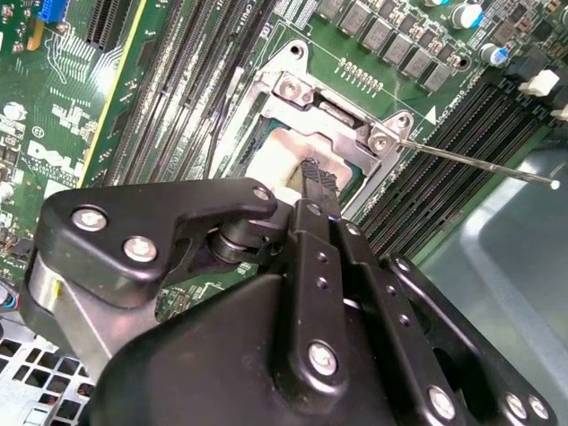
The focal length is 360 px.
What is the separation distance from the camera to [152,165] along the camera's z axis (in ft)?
0.538

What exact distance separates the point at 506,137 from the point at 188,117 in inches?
5.62

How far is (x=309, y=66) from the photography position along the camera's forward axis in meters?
0.145

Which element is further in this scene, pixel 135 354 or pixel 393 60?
pixel 393 60

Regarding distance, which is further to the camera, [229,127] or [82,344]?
[229,127]

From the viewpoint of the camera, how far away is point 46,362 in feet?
0.788

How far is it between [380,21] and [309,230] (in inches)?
3.31

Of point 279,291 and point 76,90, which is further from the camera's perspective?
point 76,90

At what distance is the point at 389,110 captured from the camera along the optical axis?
0.510 ft

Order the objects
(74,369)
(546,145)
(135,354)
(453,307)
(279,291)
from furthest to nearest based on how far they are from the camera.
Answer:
1. (74,369)
2. (546,145)
3. (453,307)
4. (279,291)
5. (135,354)

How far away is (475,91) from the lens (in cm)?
15.1

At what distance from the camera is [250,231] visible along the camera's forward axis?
0.108 m

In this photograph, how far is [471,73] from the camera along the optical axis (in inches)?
5.82

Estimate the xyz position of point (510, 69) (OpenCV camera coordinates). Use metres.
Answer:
(0.087, -0.055, 0.135)

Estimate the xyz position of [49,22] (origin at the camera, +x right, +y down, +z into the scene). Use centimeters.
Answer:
(-9.1, -7.4, 13.6)

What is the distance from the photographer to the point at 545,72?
5.21 inches

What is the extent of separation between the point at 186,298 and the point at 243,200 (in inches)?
5.13

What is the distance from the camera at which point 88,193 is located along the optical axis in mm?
75

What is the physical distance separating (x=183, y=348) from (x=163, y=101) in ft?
0.389

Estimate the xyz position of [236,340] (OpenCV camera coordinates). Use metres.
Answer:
(-0.009, 0.024, 0.066)

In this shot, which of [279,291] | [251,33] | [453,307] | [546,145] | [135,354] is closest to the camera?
[135,354]

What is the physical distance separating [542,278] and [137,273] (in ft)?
0.499

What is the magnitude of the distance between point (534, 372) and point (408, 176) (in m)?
0.090
